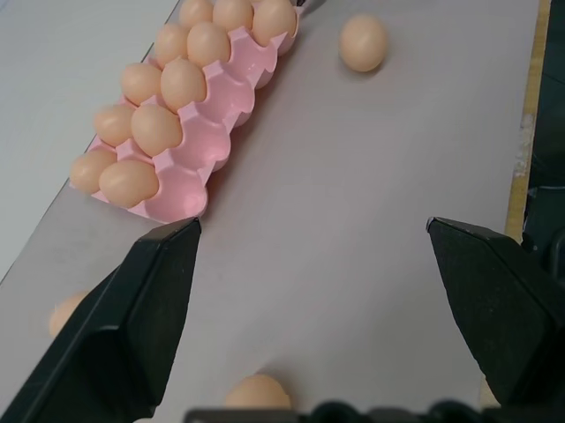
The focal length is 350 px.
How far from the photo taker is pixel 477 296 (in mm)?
79

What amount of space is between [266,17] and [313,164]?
138mm

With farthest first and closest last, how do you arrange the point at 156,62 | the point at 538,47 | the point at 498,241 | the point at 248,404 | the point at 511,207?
the point at 156,62 > the point at 538,47 > the point at 511,207 > the point at 248,404 > the point at 498,241

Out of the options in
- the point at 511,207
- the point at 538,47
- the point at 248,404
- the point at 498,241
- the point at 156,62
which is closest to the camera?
the point at 498,241

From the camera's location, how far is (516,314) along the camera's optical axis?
0.066 metres

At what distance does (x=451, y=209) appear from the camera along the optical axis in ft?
0.734

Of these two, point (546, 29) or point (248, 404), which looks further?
point (546, 29)

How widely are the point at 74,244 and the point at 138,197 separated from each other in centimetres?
9.1

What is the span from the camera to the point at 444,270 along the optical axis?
0.096 meters

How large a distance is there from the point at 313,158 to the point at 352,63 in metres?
0.084

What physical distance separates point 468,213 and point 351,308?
96 mm

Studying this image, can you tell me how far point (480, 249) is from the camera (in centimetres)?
7.8

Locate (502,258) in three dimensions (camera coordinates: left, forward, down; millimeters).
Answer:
(-46, 71, 9)

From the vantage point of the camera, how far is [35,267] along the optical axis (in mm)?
303

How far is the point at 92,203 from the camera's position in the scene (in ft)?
1.031

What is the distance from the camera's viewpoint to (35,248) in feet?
1.025

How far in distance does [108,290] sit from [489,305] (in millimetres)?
78

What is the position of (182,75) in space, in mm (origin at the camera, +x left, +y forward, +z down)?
(81, 280, -113)

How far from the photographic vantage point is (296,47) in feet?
1.065

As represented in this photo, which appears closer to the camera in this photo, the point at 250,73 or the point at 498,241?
the point at 498,241

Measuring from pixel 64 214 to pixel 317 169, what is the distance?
238mm

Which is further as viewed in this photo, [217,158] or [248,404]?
[217,158]

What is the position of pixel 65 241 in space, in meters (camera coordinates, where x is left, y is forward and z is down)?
(0.192, 0.306, 0.024)
